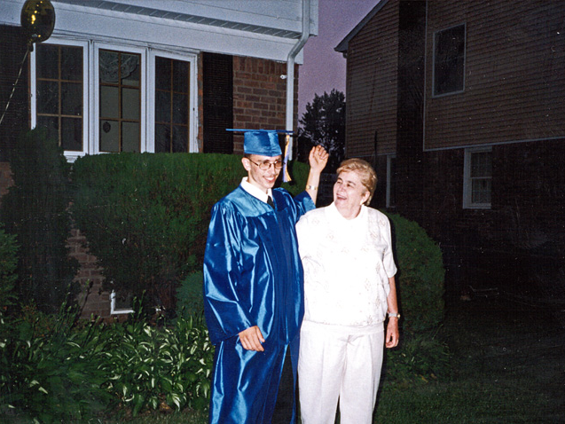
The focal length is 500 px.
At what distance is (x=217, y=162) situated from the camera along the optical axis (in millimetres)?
5277

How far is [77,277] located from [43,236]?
0.68m

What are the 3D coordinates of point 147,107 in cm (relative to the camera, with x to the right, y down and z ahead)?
(-165, -128, 612)

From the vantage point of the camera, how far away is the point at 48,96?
5686 millimetres

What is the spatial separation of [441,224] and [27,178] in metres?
9.44

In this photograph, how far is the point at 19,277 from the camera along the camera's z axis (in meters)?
5.03

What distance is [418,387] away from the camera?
15.9 ft

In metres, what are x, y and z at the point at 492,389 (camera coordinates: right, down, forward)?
(2.02, 1.71, 4.84)

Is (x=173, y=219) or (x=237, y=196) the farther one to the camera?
(x=173, y=219)

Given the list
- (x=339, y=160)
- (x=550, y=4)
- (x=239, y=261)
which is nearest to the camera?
(x=239, y=261)

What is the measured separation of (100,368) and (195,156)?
228 cm

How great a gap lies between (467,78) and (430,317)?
25.7 feet

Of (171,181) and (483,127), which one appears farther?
(483,127)

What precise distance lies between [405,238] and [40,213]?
12.7ft

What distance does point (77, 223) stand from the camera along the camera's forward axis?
18.1 feet

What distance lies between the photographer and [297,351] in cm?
294

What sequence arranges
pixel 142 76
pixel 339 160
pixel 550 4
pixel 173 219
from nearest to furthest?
pixel 173 219 < pixel 142 76 < pixel 550 4 < pixel 339 160

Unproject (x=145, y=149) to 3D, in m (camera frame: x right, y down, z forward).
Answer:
(-1.68, -0.77, 6.16)

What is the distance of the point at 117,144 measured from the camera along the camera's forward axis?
6214 millimetres

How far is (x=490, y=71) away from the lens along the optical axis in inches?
436

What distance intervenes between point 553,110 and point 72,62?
27.8ft

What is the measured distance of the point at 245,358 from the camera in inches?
108
